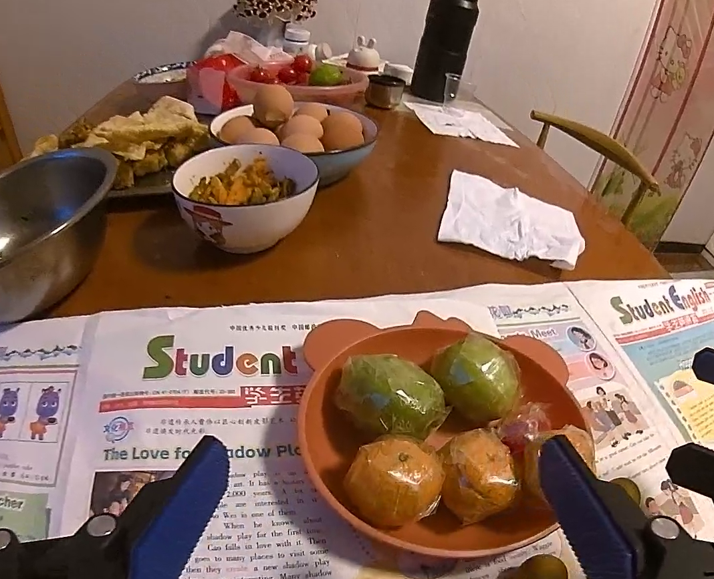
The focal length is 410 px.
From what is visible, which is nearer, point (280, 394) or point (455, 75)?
point (280, 394)

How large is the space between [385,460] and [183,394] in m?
0.119

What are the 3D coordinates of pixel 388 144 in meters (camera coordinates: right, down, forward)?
(0.040, -0.200, 0.541)

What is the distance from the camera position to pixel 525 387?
226mm

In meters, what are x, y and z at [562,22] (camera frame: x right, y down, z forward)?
(0.662, -0.926, 1.045)

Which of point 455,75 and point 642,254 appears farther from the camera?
point 455,75

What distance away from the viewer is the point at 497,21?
3.363 feet

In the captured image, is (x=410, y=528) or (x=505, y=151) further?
(x=505, y=151)

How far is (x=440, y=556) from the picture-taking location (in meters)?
0.139

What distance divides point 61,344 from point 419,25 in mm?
1165

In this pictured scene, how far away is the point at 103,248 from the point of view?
30.4 cm

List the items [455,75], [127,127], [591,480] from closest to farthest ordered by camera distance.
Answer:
[591,480], [127,127], [455,75]

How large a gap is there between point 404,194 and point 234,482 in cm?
33.5

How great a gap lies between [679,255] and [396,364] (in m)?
2.973

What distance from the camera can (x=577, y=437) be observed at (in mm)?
163

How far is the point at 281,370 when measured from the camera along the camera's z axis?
23.0 cm

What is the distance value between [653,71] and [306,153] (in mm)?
1731

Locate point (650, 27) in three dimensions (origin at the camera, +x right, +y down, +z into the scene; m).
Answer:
(1.113, -1.086, 1.065)

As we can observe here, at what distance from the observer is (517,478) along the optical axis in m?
0.163

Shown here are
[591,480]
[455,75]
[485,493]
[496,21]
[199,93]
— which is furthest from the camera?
[496,21]

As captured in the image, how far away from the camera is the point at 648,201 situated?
5.697 ft

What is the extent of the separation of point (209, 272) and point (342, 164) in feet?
0.562

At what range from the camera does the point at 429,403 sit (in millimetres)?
185
